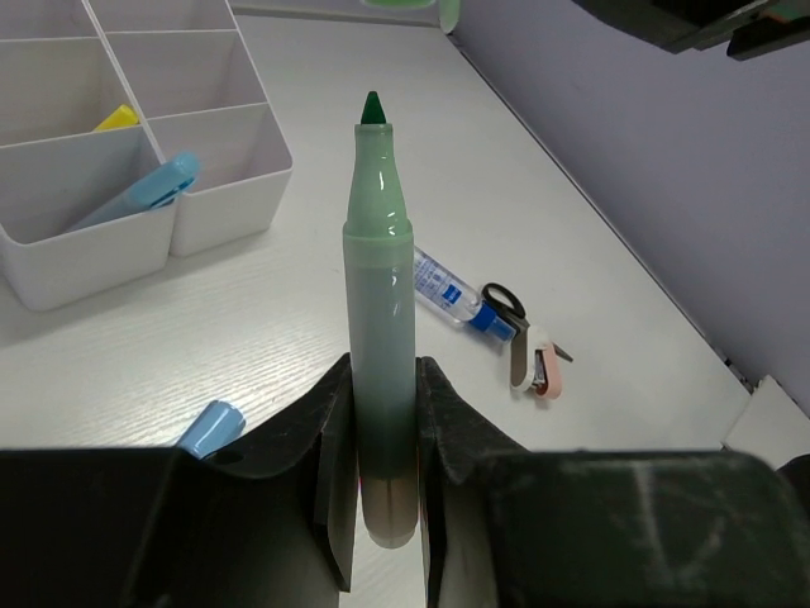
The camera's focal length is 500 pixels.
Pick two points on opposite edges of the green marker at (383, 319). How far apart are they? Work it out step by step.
Actual span ≈ 1.4 cm
Edge pixels: (350, 320), (414, 319)
Apparent span = √((414 - 350)² + (320 - 319)²) = 64 px
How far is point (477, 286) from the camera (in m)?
0.50
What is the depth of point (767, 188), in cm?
59.6
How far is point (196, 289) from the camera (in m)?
0.36
